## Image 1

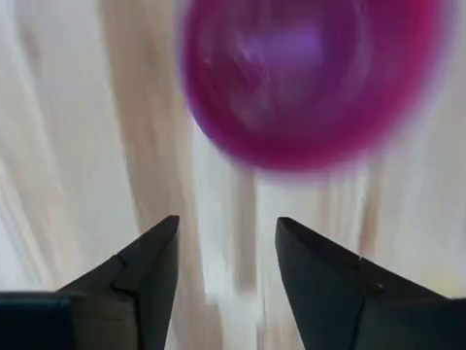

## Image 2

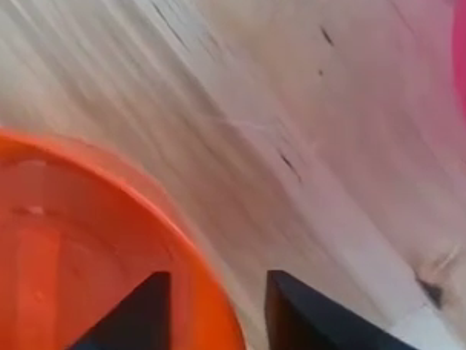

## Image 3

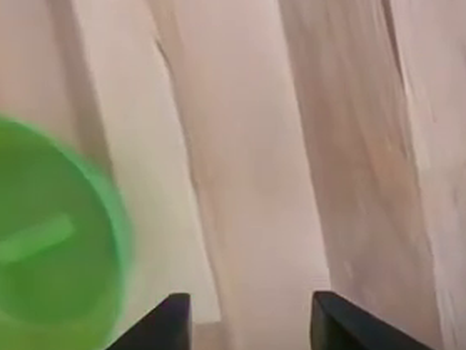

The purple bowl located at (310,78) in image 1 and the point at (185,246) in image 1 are 15.7cm apart.
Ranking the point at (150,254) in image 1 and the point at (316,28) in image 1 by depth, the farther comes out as the point at (316,28) in image 1.
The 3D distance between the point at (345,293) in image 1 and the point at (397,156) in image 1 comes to 23.4cm.
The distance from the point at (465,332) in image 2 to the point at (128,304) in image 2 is 12.1cm.
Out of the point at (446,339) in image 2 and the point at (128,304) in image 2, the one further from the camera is the point at (446,339) in image 2.
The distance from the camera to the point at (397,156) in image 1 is 26.7cm.
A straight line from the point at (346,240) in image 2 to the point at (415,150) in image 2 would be 3.1cm long.
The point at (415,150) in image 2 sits 14.1cm from the camera.
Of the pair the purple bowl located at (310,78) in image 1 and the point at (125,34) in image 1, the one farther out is the purple bowl located at (310,78) in image 1.
